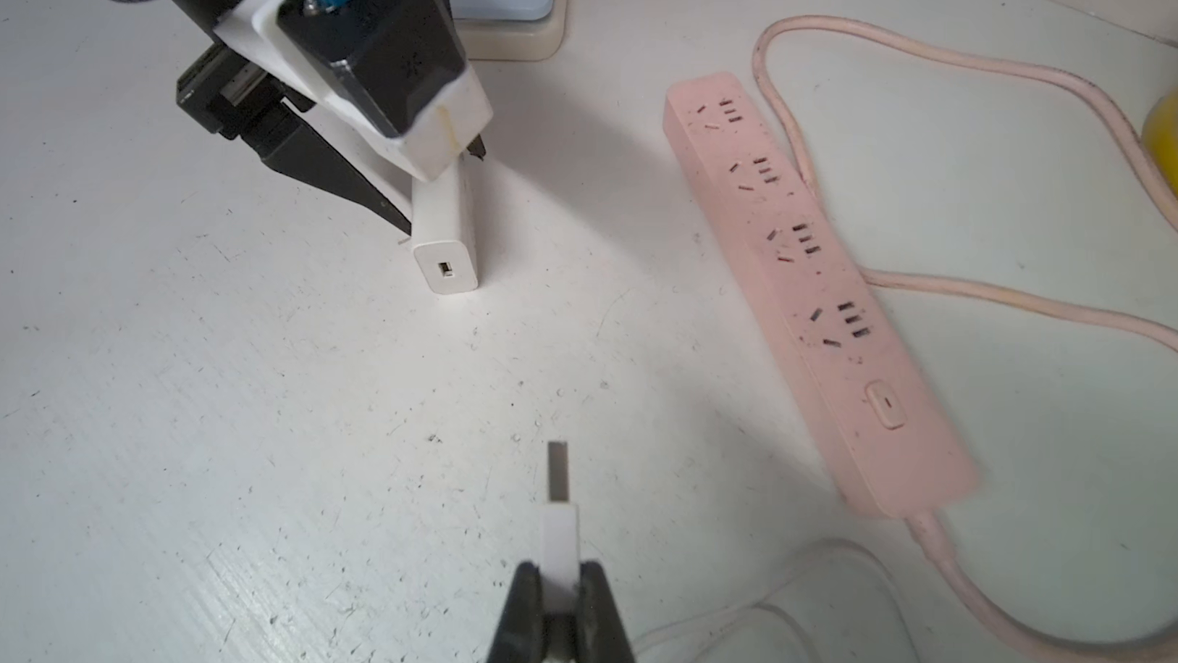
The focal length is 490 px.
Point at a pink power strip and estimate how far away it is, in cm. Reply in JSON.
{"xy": [892, 447], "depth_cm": 19.6}
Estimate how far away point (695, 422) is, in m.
0.230
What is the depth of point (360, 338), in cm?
25.6
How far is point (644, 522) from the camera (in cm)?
21.3
